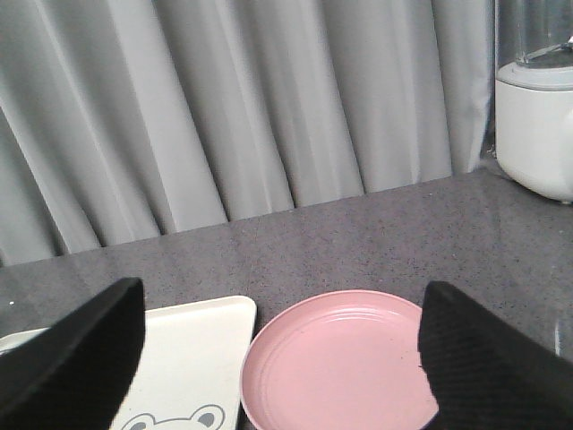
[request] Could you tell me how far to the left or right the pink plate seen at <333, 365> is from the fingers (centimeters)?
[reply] 5.1 to the right
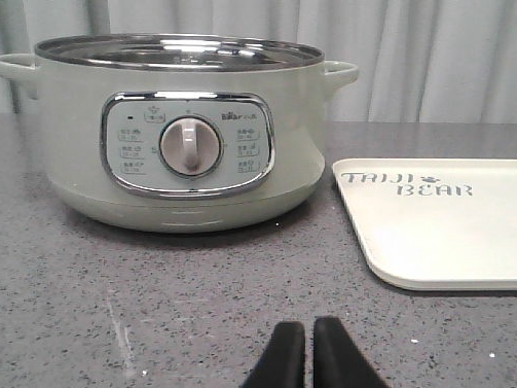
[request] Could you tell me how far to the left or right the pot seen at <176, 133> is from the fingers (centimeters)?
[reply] 8.3 to the left
